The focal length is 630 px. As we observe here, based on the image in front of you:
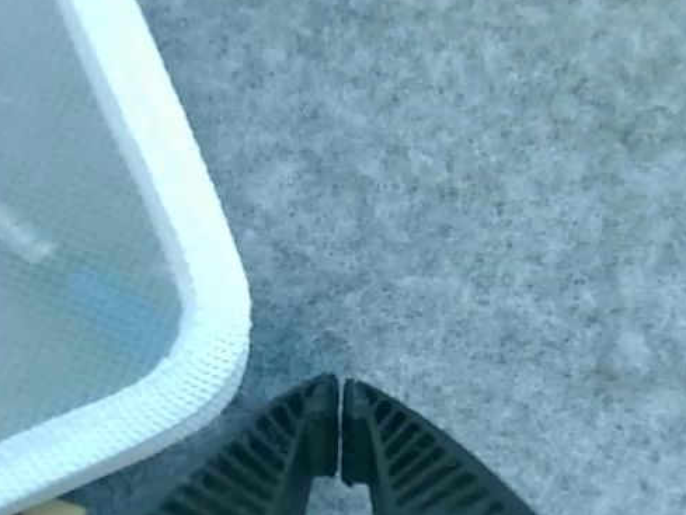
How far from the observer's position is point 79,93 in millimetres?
144

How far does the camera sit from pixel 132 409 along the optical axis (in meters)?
0.102

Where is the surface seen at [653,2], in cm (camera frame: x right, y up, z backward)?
(7.2, 5.9, -14.5)

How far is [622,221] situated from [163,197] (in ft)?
0.313

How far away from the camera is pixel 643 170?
13.8cm

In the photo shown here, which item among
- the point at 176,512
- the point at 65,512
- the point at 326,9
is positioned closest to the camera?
the point at 176,512

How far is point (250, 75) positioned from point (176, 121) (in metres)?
0.042

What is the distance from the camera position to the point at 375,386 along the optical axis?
13.0cm

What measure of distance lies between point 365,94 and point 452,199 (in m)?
0.031

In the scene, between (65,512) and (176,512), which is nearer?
(176,512)

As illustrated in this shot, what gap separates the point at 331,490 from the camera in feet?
0.417

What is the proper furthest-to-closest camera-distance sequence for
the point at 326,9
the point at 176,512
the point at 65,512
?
the point at 326,9, the point at 65,512, the point at 176,512

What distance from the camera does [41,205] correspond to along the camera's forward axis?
0.139 meters

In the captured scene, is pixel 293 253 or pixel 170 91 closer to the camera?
pixel 170 91

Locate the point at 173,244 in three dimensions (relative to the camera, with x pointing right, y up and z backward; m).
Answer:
(-0.028, 0.002, -0.106)

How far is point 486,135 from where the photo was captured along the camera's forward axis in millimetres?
140

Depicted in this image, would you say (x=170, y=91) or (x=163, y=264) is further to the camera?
(x=163, y=264)

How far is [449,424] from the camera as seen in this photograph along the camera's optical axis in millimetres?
129

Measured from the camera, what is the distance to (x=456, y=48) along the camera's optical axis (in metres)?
0.144

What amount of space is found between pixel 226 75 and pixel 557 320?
9.0 cm

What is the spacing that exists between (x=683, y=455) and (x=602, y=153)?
0.219 ft

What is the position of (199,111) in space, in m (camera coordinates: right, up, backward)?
(-0.031, 0.032, -0.142)

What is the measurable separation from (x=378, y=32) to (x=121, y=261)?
7.6cm
